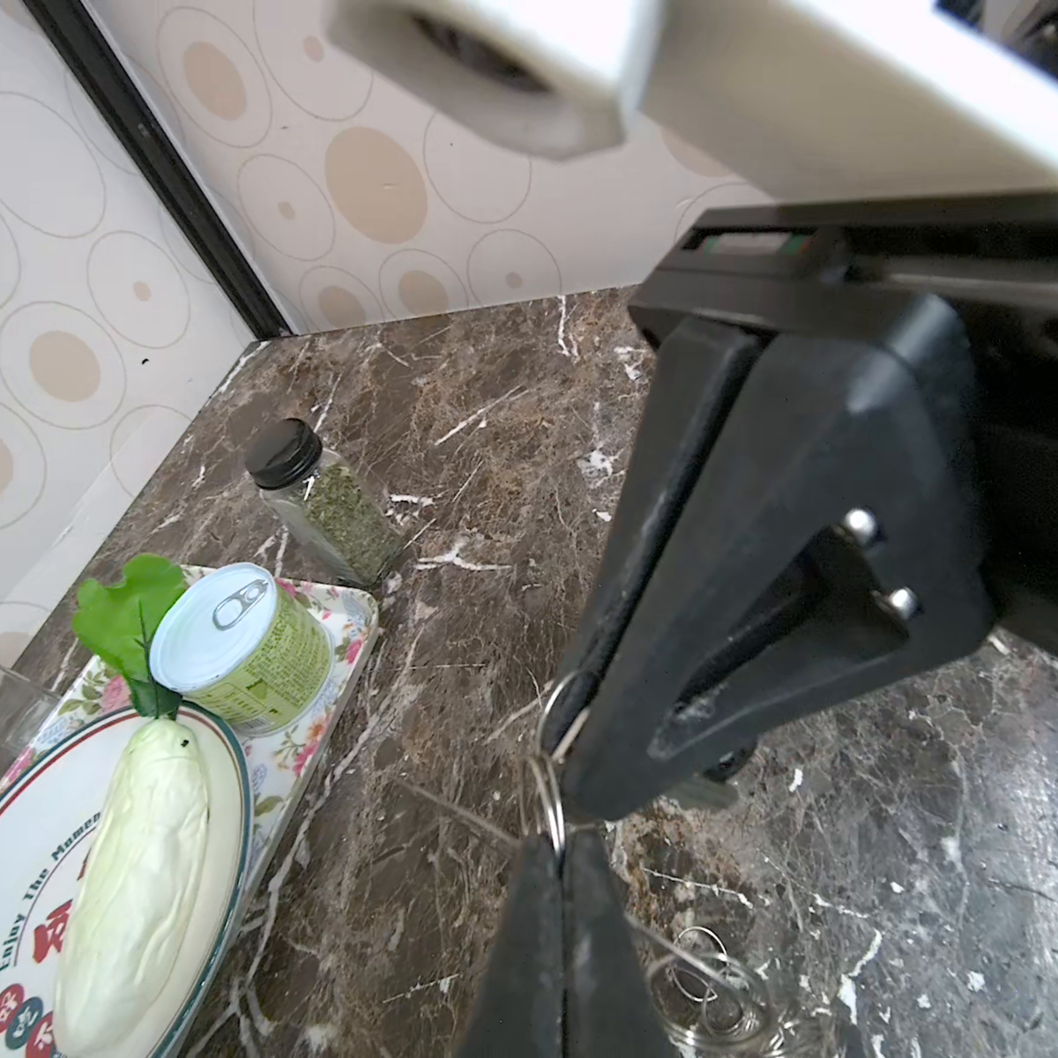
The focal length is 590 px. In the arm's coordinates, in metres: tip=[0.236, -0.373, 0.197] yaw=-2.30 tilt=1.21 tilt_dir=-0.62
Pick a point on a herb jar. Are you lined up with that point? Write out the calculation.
Herb jar: at (329, 502)
Where the gripper would land, going straight down: (693, 994)
Gap right in the picture ≈ -0.174 m
Gap up in the picture ≈ 0.223 m
Picture right, in the arm's axes = (cos(yaw), sin(yaw)) = (cos(-2.30), sin(-2.30)) = (-0.666, -0.746)
Picture up, in the arm's axes = (-sin(yaw), cos(yaw)) = (0.746, -0.666)
Move = gap right × picture right + gap up × picture up = -0.174 × (-0.666, -0.746) + 0.223 × (0.746, -0.666) = (0.282, -0.019) m
Target = tip + move = (0.236, -0.373) + (0.282, -0.019) = (0.518, -0.392) m
Distance to move = √(0.282² + (-0.019)²) = 0.283 m
Lined up (within 0.02 m)? 0.283 ≥ 0.02, so no
